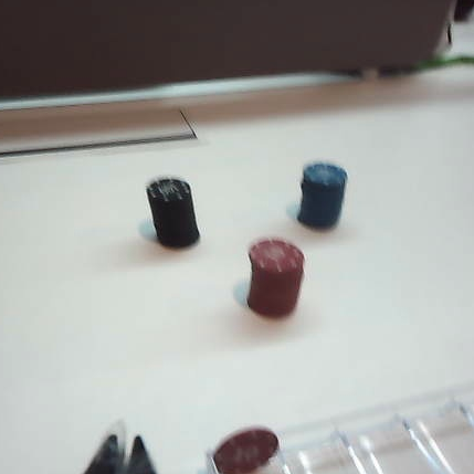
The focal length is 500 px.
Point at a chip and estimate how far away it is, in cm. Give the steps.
Pixel: (245, 451)
Opposite edges: (216, 467), (276, 437)
Apparent span = sqrt((276 - 216)^2 + (467 - 437)^2) = 67 px
Actual span ≈ 3.7 cm
Depth = focal length * actual span / apparent span = 500 * 3.7 / 67 = 27.6 cm
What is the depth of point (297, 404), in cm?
32.6
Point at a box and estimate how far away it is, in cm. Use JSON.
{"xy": [428, 449], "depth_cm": 30.2}
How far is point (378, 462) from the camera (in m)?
0.30
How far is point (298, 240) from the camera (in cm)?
46.6
